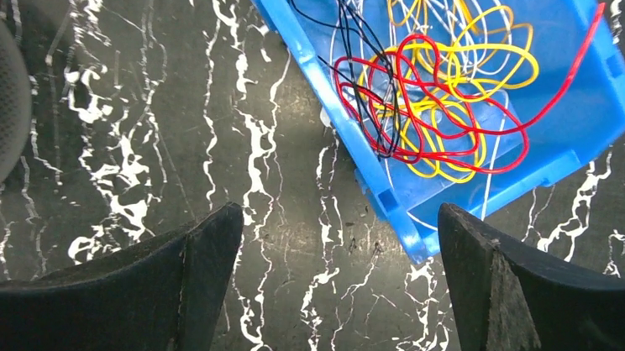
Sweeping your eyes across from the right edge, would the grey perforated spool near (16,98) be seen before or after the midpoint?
After
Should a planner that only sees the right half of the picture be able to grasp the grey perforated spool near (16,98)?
No
